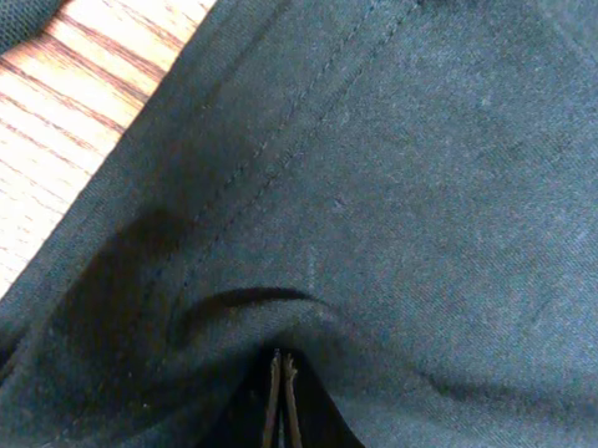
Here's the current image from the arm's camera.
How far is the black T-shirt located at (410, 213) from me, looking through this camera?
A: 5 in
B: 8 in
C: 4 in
C
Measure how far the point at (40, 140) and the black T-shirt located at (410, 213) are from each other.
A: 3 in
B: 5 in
A
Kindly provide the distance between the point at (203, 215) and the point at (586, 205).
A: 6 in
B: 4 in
B
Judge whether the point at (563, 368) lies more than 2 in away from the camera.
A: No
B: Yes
B
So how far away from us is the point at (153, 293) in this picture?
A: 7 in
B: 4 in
B
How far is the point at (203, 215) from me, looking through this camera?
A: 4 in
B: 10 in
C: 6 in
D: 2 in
A
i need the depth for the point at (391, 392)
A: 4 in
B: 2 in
A
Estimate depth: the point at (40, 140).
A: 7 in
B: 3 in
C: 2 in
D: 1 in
B
